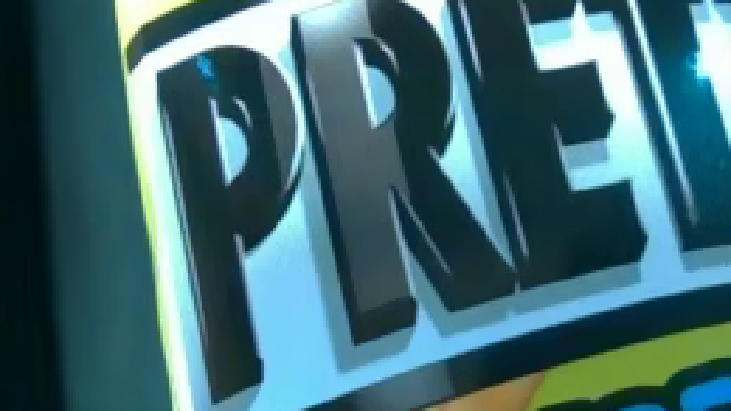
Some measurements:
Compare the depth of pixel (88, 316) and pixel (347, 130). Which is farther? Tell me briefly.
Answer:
Looking at pixel (88, 316) and pixel (347, 130), the one further back is pixel (88, 316).
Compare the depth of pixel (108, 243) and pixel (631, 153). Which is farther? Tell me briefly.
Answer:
Looking at pixel (108, 243) and pixel (631, 153), the one further back is pixel (108, 243).
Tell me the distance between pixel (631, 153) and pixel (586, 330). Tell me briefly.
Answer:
Going straight from pixel (631, 153) to pixel (586, 330) covers 13 millimetres.
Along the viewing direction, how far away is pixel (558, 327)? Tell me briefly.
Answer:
Seen from the camera, pixel (558, 327) lies at a depth of 65 millimetres.
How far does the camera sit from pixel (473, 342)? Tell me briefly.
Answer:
Pixel (473, 342) is at a depth of 66 millimetres.
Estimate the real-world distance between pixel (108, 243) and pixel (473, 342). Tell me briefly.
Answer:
The 3D distance between pixel (108, 243) and pixel (473, 342) comes to 168 millimetres.
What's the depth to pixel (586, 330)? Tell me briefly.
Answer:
The distance between the lens and pixel (586, 330) is 64 millimetres.
